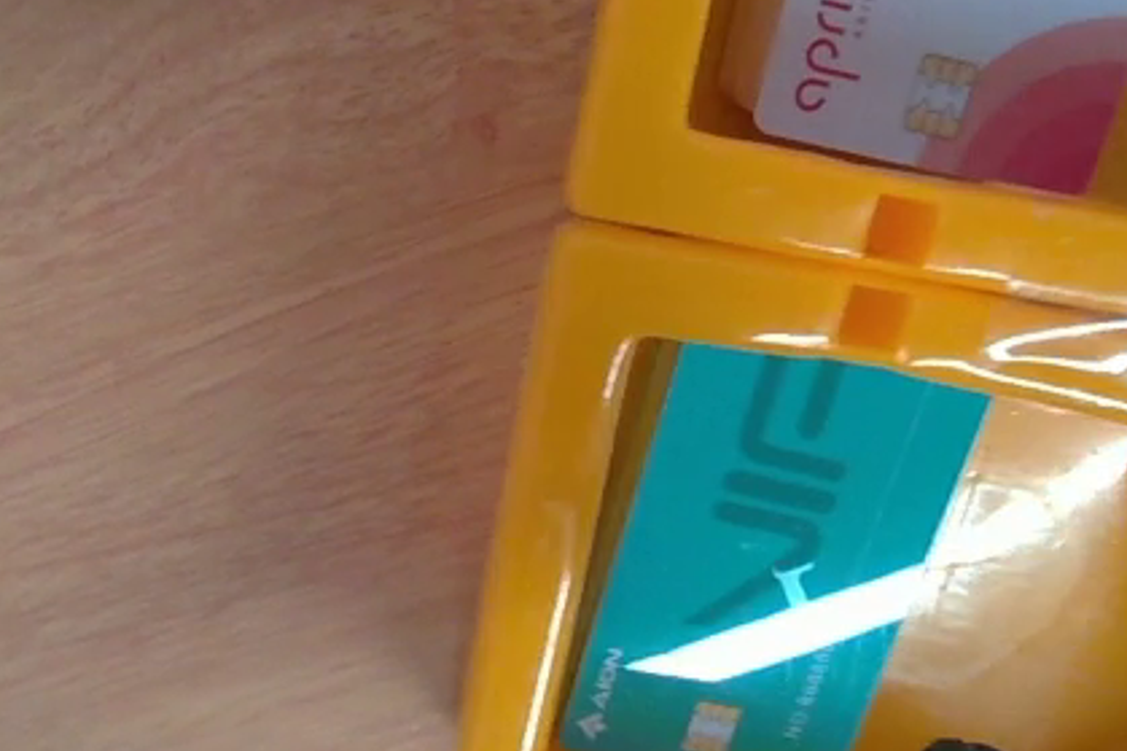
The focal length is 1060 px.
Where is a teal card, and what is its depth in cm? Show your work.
Pixel: (794, 485)
Opposite edges: (626, 524), (904, 614)
Size in pixels = sqrt((904 - 626)^2 + (614 - 524)^2) = 292 px
Actual size ≈ 5.4 cm
Distance = focal length * actual size / size in pixels = 1060 * 5.4 / 292 = 19.6 cm
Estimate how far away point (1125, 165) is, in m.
0.184
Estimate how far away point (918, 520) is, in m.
0.182
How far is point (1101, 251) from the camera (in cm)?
11.1
